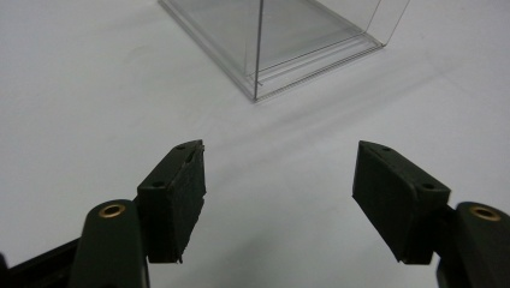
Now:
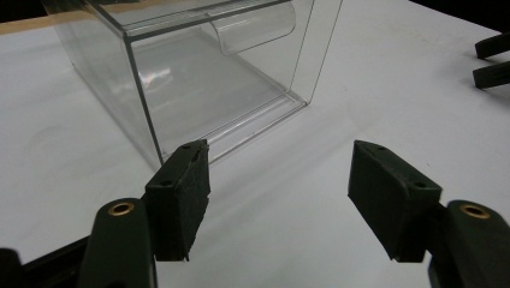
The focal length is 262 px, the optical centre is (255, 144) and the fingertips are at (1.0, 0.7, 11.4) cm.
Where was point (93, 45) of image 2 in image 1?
out of view
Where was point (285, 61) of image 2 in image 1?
[364, 5]
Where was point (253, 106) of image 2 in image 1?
[325, 43]
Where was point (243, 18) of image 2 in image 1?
out of view
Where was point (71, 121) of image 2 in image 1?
[159, 43]
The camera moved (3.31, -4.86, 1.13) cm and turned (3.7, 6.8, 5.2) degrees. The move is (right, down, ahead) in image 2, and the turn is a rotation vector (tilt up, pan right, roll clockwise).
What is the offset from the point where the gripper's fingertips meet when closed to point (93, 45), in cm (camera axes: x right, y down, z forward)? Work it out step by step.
Match in image 1: out of view, so can't triangulate
Depth by eye ≈ 15.4 cm
Right of the camera = (x - centre x) · depth / focal length = (93 - 255) · 15.4 / 262 = -9.5 cm
Down from the camera = (y - centre y) · depth / focal length = (45 - 144) · 15.4 / 262 = -5.8 cm
From the fingertips = (right, down, depth) - fingertips = (-9.5, -5.8, 15.4) - (1.0, 0.7, 11.4) = (-10.5, -6.5, 4.0) cm
Between the fingers? no
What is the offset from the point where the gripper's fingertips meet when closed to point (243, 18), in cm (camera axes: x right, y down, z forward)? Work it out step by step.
Match in image 1: out of view, so can't triangulate
Depth by eye ≈ 13.8 cm
Right of the camera = (x - centre x) · depth / focal length = (243 - 255) · 13.8 / 262 = -0.6 cm
Down from the camera = (y - centre y) · depth / focal length = (18 - 144) · 13.8 / 262 = -6.6 cm
From the fingertips = (right, down, depth) - fingertips = (-0.6, -6.6, 13.8) - (1.0, 0.7, 11.4) = (-1.6, -7.3, 2.4) cm
Between the fingers? no
